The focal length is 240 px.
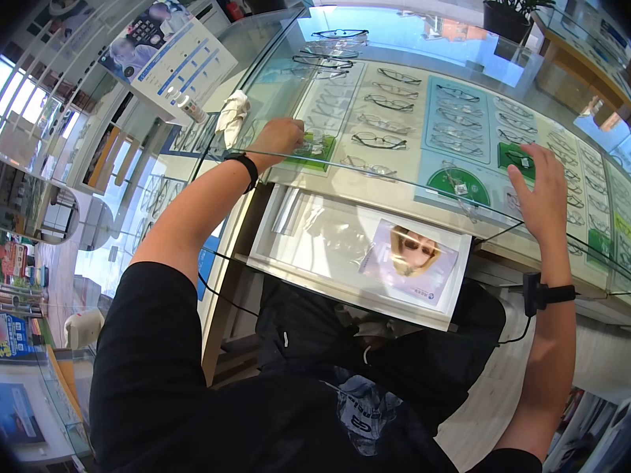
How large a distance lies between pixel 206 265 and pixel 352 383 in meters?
0.47

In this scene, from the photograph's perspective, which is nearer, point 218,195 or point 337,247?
point 218,195

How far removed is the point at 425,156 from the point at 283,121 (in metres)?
0.33

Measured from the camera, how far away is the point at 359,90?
1.994 ft

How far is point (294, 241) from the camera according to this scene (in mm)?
628

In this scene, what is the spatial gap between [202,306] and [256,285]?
0.712 ft

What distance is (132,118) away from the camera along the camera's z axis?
1.46 m

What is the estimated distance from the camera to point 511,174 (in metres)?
0.26

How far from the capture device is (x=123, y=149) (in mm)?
1861

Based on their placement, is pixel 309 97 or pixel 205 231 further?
pixel 309 97

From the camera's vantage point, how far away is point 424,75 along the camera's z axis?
565 mm

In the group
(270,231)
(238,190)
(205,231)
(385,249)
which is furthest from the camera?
(270,231)

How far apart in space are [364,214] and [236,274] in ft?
1.23

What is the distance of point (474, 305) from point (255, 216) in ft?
2.22

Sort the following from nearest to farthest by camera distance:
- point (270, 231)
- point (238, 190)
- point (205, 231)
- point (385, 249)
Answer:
point (205, 231) < point (238, 190) < point (385, 249) < point (270, 231)

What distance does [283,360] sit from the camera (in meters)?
0.51

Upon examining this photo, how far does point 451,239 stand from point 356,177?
0.28 meters

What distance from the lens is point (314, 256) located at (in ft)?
2.00

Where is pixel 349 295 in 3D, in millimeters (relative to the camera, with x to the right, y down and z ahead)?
(75, 133, 529)

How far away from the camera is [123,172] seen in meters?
1.90

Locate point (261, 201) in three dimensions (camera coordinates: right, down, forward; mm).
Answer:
(-143, -94, 625)

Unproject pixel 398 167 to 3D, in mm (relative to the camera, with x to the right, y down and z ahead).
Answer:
(194, -164, 534)

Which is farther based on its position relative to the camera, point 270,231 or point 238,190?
point 270,231
